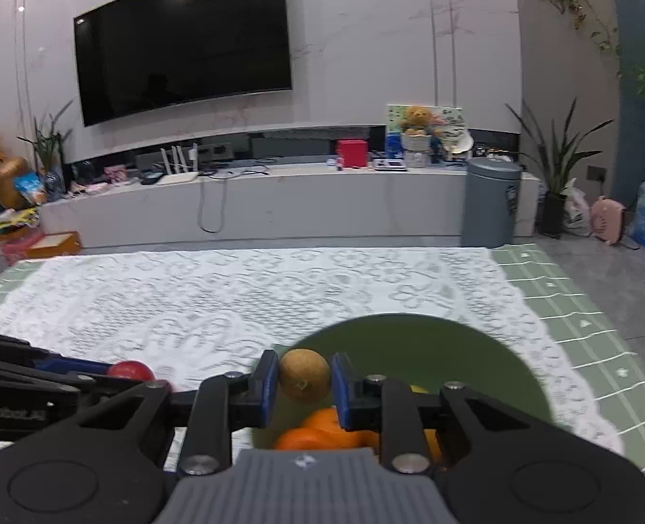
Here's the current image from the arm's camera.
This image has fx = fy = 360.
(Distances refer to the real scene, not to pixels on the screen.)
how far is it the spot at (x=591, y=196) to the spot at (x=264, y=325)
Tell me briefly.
About 223.8 cm apart.
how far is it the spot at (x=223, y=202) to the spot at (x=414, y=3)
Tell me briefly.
About 137.5 cm apart.
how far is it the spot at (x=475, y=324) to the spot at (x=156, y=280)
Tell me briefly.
About 47.0 cm apart.
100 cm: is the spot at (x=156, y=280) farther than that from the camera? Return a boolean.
false
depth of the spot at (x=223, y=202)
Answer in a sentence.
The spot at (x=223, y=202) sits about 162.7 cm away.
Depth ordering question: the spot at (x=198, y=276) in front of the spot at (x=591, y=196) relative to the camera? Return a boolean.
true
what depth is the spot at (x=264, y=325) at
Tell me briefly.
Looks like 42.0 cm.
